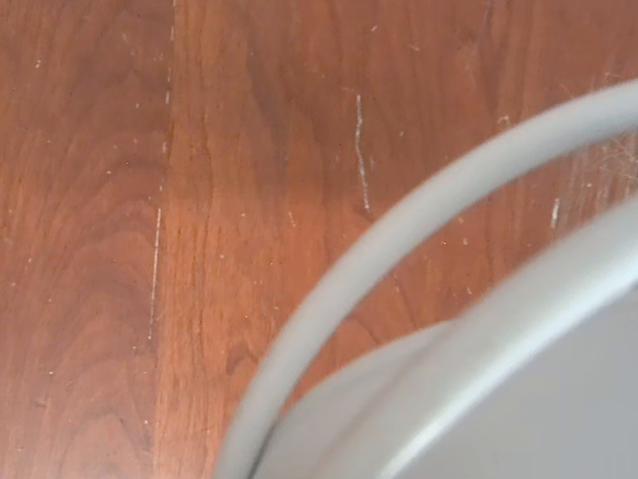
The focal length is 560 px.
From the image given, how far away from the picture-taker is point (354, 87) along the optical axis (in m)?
0.276

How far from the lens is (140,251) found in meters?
0.227

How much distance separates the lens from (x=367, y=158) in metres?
0.285

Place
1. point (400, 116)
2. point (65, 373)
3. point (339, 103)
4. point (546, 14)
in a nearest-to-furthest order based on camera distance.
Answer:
point (65, 373) → point (339, 103) → point (400, 116) → point (546, 14)

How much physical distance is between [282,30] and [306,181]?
6.4 centimetres

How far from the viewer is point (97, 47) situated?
0.685ft

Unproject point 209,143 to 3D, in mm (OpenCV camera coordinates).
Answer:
(-49, -38, 239)

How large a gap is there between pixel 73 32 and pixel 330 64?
0.117 m

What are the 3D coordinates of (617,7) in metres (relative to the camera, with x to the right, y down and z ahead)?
(0.172, -0.128, 0.373)

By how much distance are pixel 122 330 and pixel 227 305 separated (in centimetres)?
4.9

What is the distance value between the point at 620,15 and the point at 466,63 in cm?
12.4

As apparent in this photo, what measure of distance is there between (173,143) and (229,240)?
0.156ft

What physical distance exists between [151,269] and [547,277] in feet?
0.656

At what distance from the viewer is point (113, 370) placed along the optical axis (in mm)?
226

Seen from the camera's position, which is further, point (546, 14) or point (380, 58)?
point (546, 14)

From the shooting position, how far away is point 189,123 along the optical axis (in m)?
0.233

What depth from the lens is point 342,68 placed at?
272 mm

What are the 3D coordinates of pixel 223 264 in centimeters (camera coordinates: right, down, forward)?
(-4.5, 1.1, 24.9)

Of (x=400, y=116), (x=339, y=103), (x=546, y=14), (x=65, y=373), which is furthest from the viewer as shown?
(x=546, y=14)

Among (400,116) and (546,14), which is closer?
(400,116)

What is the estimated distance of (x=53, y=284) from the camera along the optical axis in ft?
0.685

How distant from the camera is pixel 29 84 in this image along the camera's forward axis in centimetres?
19.7
